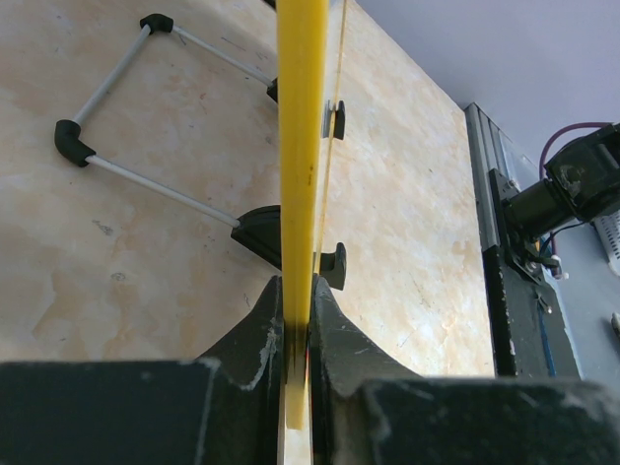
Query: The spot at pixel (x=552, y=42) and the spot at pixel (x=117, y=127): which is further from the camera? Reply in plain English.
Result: The more distant is the spot at pixel (x=552, y=42).
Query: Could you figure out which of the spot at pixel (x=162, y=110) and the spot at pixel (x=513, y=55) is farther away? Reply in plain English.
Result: I'd go with the spot at pixel (x=513, y=55).
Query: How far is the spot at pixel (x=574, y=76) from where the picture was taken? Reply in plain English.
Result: Around 29.3 inches.
